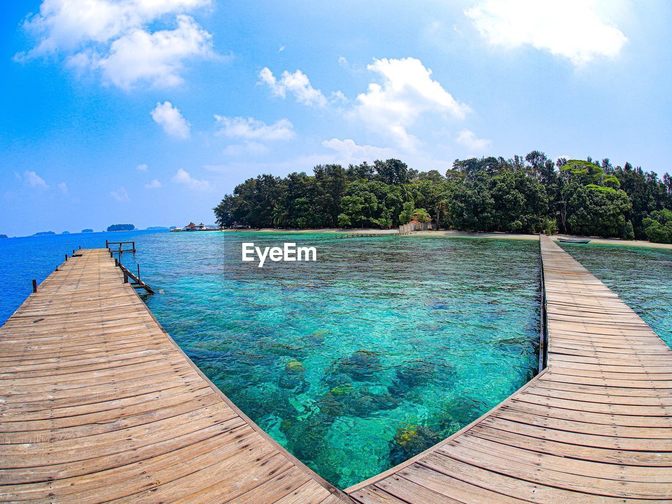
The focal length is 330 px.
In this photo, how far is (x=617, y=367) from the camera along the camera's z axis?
4.85 m

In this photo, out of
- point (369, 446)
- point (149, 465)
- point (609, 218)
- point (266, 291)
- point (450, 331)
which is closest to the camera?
point (149, 465)

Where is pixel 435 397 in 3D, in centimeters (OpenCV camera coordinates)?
(182, 265, 599)

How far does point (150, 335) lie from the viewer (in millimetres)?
6373

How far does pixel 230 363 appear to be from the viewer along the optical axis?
24.4 ft

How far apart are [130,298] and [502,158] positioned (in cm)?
7713

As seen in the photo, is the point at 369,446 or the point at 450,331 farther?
the point at 450,331

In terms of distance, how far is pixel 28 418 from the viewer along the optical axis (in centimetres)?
362

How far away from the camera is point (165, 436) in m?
3.23

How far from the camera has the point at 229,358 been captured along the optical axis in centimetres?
764

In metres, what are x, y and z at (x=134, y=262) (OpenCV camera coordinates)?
(-18.07, 0.90, 29.67)

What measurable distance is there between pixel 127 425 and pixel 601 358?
6.57 metres

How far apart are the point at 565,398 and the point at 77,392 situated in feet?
19.9

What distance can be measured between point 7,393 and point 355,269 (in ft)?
55.9

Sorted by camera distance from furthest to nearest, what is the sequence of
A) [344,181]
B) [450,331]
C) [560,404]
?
[344,181]
[450,331]
[560,404]

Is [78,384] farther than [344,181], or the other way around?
[344,181]

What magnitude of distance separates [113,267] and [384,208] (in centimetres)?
4608

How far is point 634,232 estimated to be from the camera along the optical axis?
3883 cm

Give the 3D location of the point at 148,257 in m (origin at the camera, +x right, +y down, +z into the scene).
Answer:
(-19.14, 0.60, 33.78)

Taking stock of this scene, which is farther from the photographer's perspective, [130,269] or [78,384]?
[130,269]

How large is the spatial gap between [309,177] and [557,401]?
226 feet

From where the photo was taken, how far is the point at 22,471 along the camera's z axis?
2.80 m

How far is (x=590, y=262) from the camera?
23024mm
